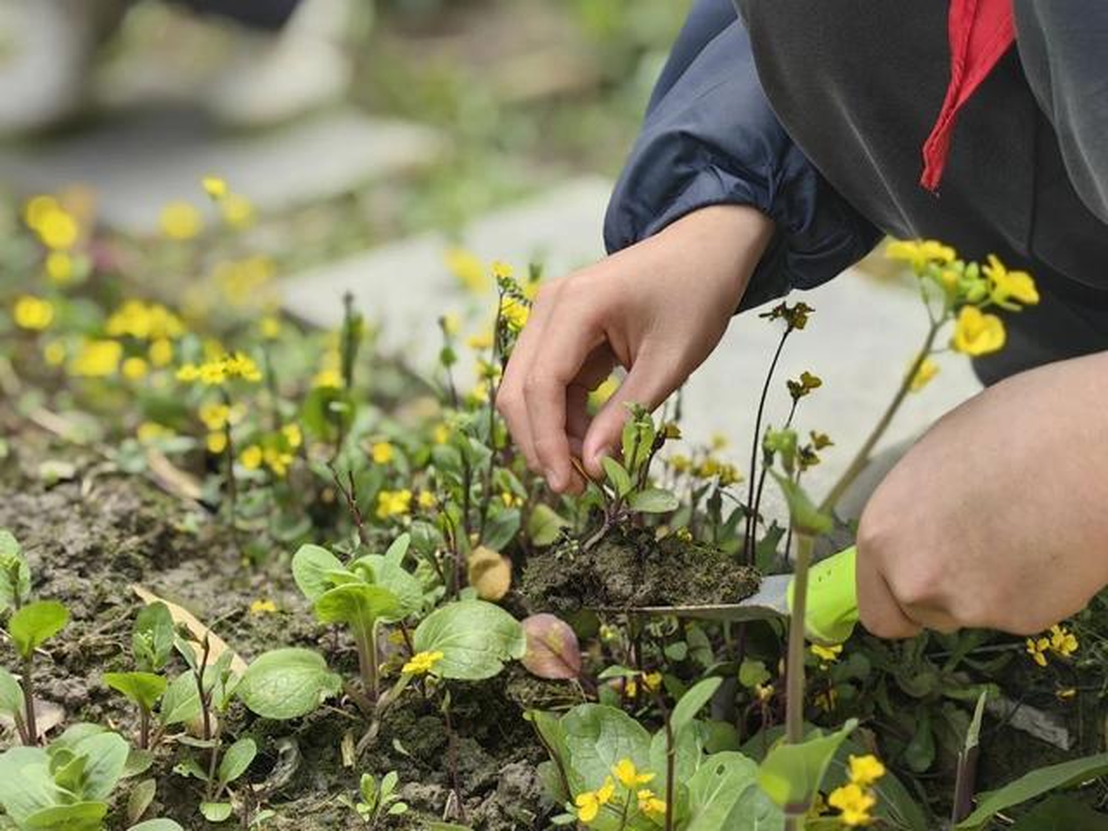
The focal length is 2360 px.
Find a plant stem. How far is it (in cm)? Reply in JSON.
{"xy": [755, 450], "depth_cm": 87.7}
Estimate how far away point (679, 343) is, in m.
0.857
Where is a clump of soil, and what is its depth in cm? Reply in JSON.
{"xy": [634, 573], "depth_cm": 83.1}
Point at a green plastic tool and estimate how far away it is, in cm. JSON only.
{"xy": [779, 601], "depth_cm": 80.0}
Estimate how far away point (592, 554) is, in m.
0.840
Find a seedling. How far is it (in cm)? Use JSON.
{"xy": [632, 475], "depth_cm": 83.1}
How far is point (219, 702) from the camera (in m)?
0.839
